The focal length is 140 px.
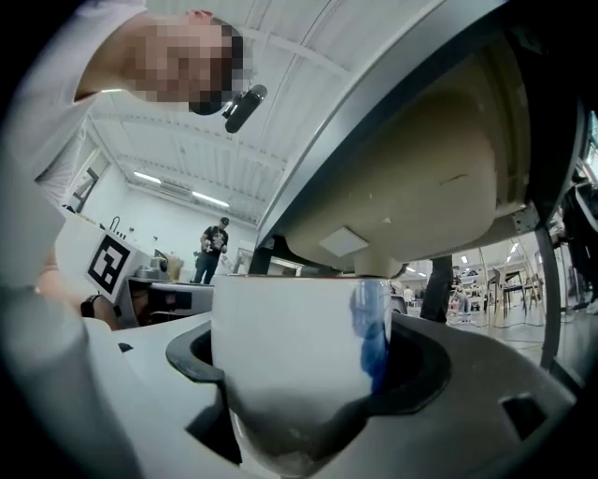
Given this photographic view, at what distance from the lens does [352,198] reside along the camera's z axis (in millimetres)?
175

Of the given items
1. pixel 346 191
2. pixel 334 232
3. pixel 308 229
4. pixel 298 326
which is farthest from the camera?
pixel 308 229

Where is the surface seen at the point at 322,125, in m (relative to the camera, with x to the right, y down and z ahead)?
(0.029, -0.142, 0.147)

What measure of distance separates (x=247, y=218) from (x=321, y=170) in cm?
502.4

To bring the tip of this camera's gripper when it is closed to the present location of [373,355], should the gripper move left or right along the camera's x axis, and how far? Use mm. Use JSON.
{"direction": "right", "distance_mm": 44}

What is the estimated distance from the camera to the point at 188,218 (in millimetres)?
4148

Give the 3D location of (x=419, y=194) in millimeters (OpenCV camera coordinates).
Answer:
(121, -47, 115)

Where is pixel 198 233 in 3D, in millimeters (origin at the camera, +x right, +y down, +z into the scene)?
(-3426, -238, 4204)

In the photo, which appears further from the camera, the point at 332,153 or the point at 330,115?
the point at 330,115

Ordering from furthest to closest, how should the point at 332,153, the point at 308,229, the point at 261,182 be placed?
the point at 261,182, the point at 308,229, the point at 332,153

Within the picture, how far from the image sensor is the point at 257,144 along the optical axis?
2.254 m

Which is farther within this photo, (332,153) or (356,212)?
(356,212)

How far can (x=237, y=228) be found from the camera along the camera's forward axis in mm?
4608

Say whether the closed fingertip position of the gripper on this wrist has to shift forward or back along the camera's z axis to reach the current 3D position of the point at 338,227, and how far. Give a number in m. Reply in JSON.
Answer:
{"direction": "forward", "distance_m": 0.106}

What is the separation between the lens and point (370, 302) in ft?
0.204

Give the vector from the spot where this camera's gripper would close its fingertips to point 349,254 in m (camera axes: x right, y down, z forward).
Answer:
(0.101, -0.026, 0.151)

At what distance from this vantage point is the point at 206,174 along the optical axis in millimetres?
3254

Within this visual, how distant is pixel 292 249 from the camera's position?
1.295 ft

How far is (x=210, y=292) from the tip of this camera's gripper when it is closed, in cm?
10.0

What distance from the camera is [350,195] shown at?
0.176m

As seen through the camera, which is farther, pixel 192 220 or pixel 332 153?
pixel 192 220

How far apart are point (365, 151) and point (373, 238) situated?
11.8 cm

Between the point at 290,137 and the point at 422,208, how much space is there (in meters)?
2.589

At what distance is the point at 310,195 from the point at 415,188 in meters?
0.113

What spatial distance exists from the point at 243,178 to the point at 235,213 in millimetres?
1727

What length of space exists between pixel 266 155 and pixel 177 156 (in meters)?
2.566

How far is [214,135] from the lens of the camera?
2092mm
